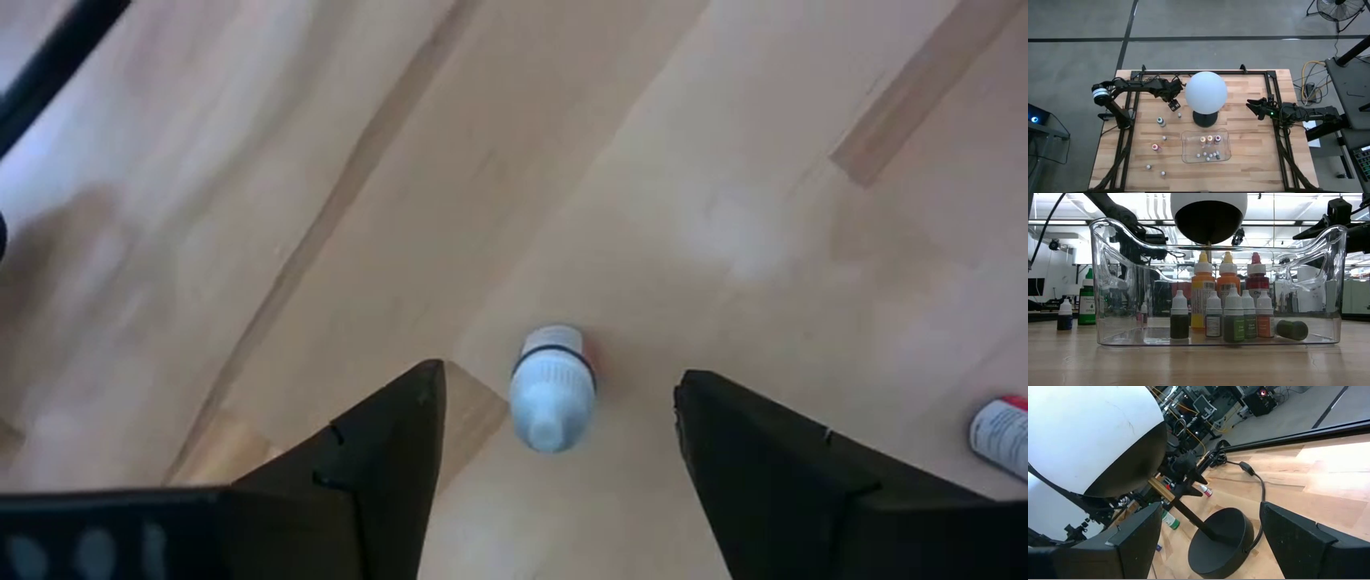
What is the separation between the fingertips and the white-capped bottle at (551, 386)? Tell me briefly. About 1.0 centimetres.
